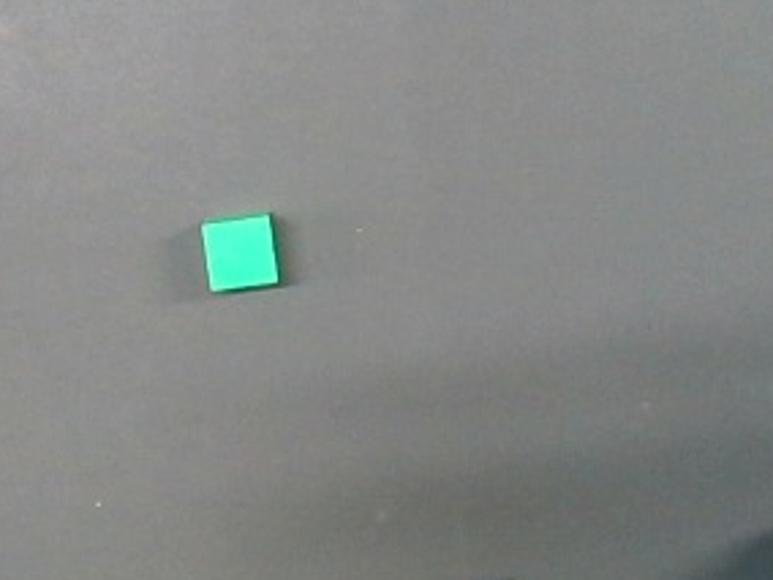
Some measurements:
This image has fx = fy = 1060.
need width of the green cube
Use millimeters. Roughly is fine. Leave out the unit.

36

